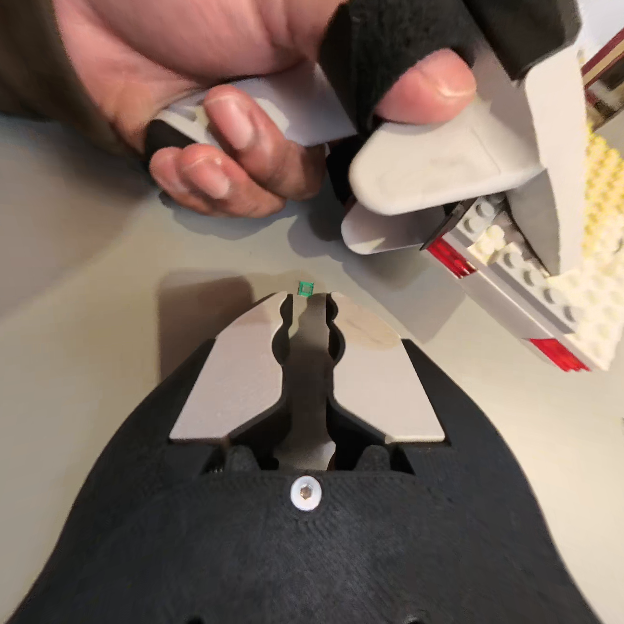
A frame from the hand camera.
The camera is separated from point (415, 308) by 16.2 centimetres.
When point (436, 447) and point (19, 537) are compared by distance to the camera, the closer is point (436, 447).
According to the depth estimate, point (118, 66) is 8.9 centimetres from the camera.
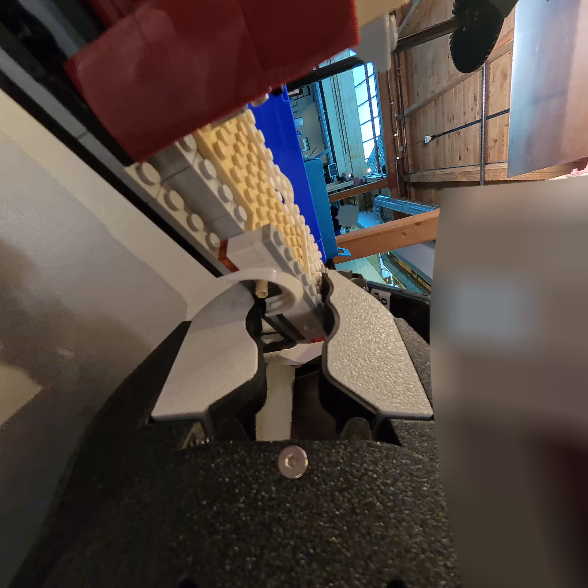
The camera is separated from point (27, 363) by 8.0 centimetres.
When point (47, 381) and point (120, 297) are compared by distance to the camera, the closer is point (47, 381).
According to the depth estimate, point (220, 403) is 6.4 centimetres from the camera.
